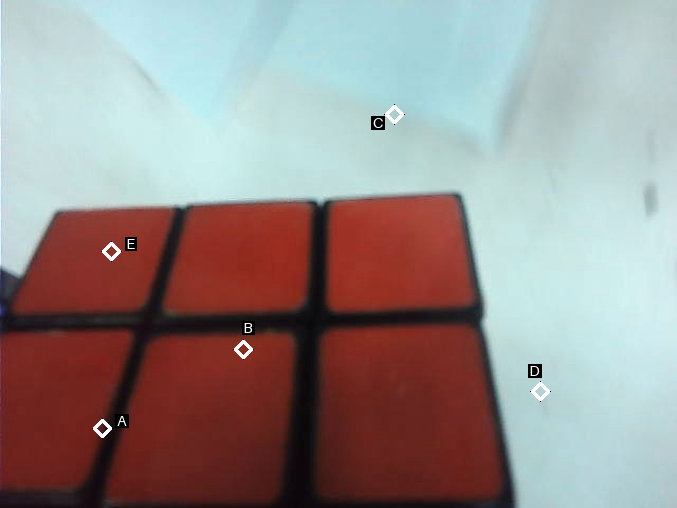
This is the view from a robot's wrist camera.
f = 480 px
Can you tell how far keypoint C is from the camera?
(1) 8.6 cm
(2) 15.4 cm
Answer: 2
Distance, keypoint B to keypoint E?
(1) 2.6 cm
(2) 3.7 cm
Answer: 1
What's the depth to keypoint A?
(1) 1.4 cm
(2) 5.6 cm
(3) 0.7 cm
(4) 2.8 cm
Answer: 2
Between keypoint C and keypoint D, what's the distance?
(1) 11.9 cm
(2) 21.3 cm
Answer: 1
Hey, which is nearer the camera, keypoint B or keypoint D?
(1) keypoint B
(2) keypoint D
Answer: 1
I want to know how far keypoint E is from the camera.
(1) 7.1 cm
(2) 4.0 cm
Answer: 1
